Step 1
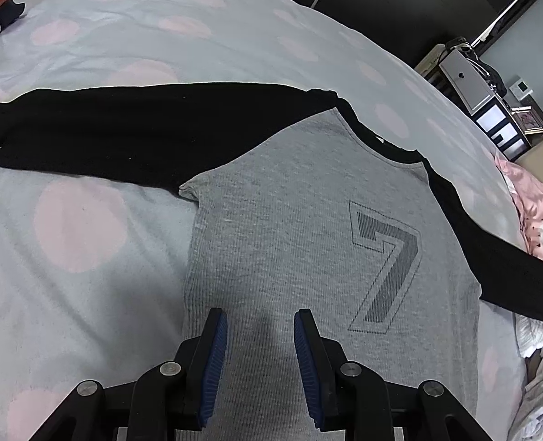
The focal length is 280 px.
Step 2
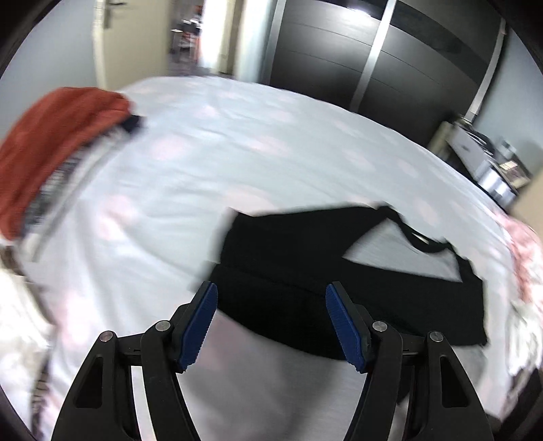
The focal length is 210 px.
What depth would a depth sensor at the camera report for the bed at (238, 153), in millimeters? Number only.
310
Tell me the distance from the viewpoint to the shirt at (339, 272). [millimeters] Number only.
224
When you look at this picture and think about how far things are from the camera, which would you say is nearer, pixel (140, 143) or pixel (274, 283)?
pixel (274, 283)
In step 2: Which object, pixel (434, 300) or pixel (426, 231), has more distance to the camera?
pixel (426, 231)
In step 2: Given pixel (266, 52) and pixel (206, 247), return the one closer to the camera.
pixel (206, 247)
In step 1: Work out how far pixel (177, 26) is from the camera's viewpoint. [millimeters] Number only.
278
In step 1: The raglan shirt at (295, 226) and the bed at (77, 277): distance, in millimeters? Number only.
152
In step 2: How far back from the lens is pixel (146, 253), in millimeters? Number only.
191
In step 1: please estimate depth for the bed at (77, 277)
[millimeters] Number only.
129
